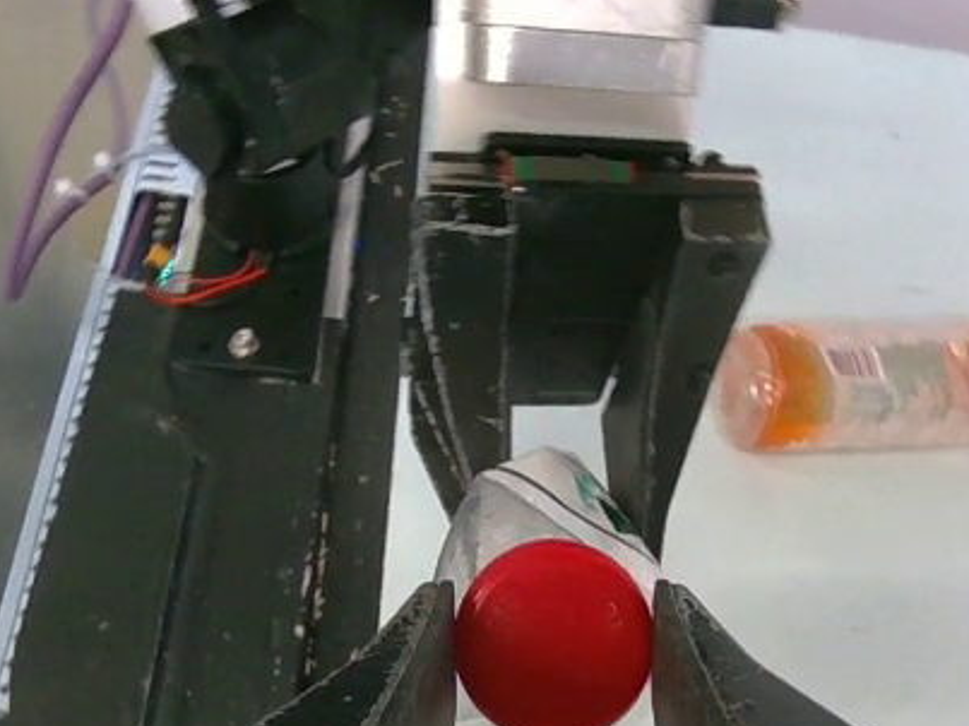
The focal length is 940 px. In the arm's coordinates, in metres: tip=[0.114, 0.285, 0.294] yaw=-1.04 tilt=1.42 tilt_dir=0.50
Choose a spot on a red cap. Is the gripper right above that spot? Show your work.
Red cap: at (556, 628)
Going straight down, the gripper lands at: (556, 602)
Error right in the image ≈ 0.000 m
Error up in the image ≈ -0.007 m
Image right, in the arm's axes = (cos(yaw), sin(yaw)) = (cos(-1.04), sin(-1.04)) = (0.506, -0.862)
Image up, in the arm's axes = (-sin(yaw), cos(yaw)) = (0.862, 0.506)
Move = error right * image right + error up * image up = 0.000 * (0.506, -0.862) + (-0.007) * (0.862, 0.506) = (-0.006, -0.004) m
Goal = tip + move = (0.114, 0.285) + (-0.006, -0.004) = (0.108, 0.281) m
Length of the move = sqrt((-0.006)^2 + (-0.004)^2) = 0.007 m
Lined up (within 0.02 m)? 0.007 < 0.02, so yes
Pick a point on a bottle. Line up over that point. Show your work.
Bottle: at (893, 383)
Going straight down, the gripper lands at: (556, 602)
Error right in the image ≈ 0.211 m
Error up in the image ≈ 0.232 m
Image right, in the arm's axes = (cos(yaw), sin(yaw)) = (cos(-1.04), sin(-1.04)) = (0.506, -0.862)
Image up, in the arm's axes = (-sin(yaw), cos(yaw)) = (0.862, 0.506)
Move = error right * image right + error up * image up = 0.211 * (0.506, -0.862) + 0.232 * (0.862, 0.506) = (0.307, -0.064) m
Goal = tip + move = (0.114, 0.285) + (0.307, -0.064) = (0.421, 0.221) m
Length of the move = sqrt(0.307^2 + (-0.064)^2) = 0.314 m
Lined up before the move (within 0.02 m)? 0.314 >= 0.02, so no
